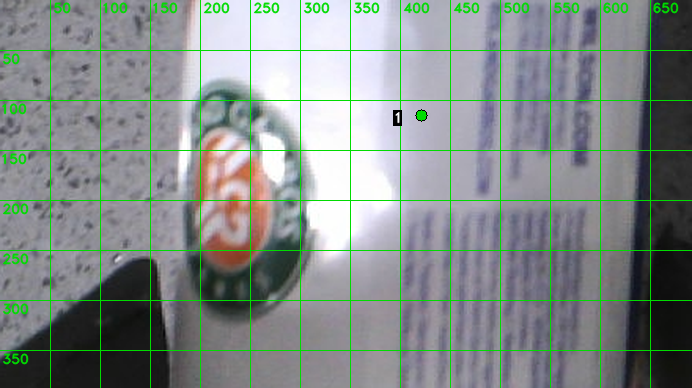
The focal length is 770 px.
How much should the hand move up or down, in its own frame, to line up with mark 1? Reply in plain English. Moving 4cm up aligns it.
